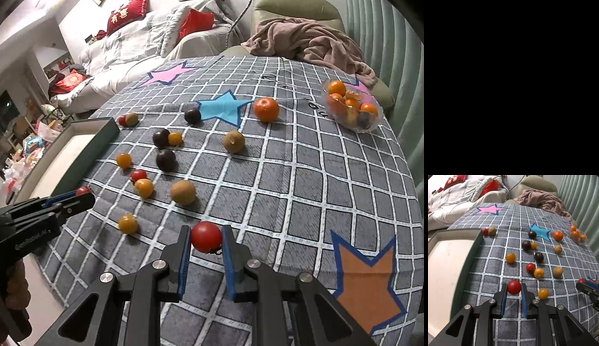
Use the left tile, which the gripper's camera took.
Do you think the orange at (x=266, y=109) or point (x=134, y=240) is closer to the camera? point (x=134, y=240)
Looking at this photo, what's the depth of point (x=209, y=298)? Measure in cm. 11.7 cm
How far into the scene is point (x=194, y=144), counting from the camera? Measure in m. 0.237 m
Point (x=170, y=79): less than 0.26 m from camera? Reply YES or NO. NO
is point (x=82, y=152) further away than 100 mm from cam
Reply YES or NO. YES
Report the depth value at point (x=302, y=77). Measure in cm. 35.9 cm
